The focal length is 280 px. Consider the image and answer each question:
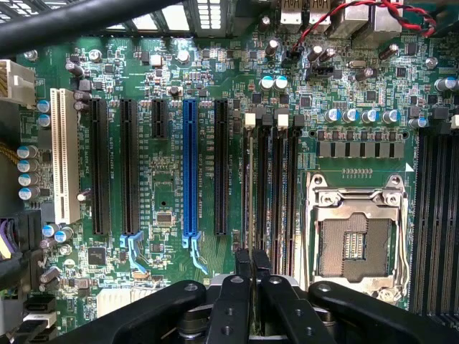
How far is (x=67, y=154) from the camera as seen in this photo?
178mm

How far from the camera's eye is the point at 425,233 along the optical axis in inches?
7.98

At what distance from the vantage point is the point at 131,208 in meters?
0.191

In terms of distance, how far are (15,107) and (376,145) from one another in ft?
0.802

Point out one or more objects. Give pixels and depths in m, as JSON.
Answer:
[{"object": "empty processor socket", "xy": [355, 247], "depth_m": 0.200}]

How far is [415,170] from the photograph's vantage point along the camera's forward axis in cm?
19.9

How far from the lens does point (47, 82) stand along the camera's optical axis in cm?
18.6

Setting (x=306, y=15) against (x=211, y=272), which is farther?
(x=211, y=272)

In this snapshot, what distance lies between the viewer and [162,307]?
9.0 cm

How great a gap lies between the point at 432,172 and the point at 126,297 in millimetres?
234

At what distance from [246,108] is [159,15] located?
0.076 m

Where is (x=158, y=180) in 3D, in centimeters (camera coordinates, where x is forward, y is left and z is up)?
(19.5, 4.9, -0.3)

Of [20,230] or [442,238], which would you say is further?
[442,238]

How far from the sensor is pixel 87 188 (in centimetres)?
19.2

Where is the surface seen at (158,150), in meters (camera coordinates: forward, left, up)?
(0.193, 0.049, 0.017)

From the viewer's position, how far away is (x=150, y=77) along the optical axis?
0.620 ft

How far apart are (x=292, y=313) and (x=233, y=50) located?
165 millimetres
